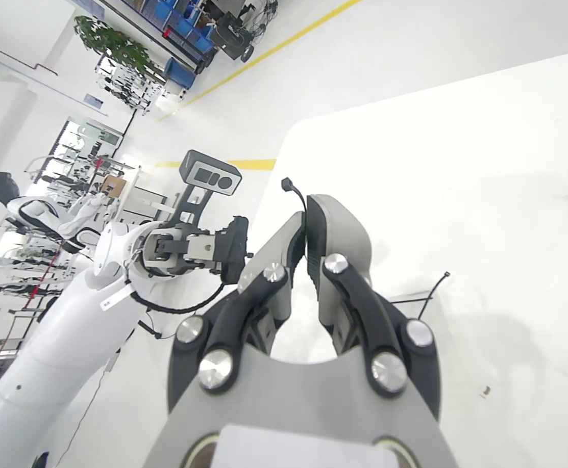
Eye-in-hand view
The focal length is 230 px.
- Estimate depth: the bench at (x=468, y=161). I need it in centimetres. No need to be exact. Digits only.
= 27
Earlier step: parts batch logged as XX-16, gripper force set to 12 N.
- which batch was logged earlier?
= Batch XX-16
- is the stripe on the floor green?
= No, the floor stripe is yellow.
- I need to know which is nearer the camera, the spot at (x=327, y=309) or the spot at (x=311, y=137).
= spot at (x=327, y=309)
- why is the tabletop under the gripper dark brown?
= It isn't brown, the tabletop is white.
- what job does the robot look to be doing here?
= Picking up thin black cable-like pieces
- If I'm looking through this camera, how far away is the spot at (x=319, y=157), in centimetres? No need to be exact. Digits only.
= 48
